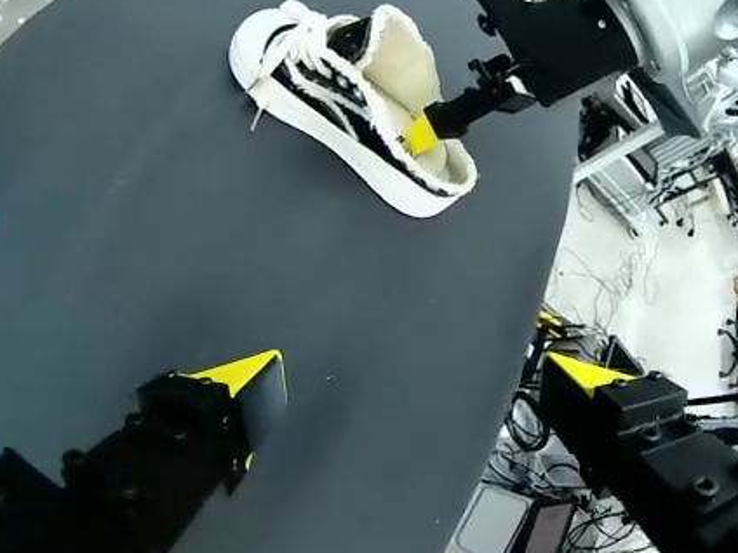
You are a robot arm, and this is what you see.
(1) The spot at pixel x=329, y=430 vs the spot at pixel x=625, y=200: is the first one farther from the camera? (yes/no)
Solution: no
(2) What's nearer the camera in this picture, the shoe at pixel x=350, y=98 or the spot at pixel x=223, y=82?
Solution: the shoe at pixel x=350, y=98
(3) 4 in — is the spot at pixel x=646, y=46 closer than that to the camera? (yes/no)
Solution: no
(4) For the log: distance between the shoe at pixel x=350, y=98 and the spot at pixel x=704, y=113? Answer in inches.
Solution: about 76.8 in
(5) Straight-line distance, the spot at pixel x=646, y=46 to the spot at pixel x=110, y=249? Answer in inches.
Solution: about 15.6 in
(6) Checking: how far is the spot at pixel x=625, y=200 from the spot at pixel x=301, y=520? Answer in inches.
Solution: about 78.1 in
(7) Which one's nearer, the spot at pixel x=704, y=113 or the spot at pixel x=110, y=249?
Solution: the spot at pixel x=110, y=249
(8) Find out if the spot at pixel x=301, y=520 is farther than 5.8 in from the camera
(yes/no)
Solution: yes
